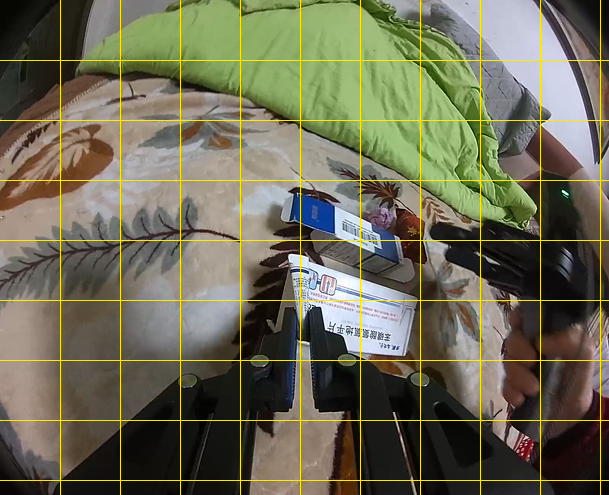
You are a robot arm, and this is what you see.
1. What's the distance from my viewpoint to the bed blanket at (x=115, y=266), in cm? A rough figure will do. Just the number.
12
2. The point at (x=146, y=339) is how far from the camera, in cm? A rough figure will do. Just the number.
10
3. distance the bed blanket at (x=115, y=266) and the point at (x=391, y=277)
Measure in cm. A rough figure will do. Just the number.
24
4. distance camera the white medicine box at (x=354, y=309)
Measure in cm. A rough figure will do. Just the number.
16
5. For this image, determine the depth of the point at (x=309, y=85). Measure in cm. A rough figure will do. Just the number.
32
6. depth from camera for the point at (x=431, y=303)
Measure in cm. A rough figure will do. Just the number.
23
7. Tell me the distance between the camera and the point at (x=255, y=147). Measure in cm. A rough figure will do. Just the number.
24
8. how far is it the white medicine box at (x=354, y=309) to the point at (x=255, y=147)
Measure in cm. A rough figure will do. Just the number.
20
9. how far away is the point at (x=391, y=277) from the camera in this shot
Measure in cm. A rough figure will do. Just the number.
22
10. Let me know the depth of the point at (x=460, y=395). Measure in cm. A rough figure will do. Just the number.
17
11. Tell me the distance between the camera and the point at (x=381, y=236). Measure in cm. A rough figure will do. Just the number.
20
